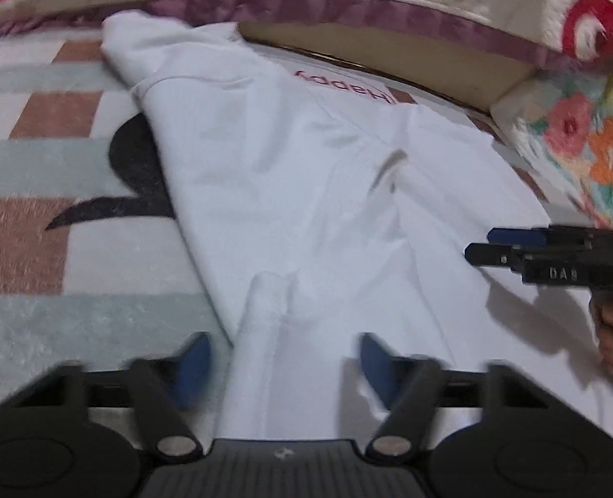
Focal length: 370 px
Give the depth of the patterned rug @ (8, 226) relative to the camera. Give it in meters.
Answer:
0.147 meters
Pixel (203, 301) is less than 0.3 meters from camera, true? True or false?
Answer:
true
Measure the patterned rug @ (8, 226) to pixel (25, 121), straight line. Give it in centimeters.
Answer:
10.1 centimeters
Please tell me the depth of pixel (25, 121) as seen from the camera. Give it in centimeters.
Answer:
19.2 centimeters
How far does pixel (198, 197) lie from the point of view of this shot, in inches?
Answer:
7.6 inches
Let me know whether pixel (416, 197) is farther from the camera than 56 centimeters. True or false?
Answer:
false
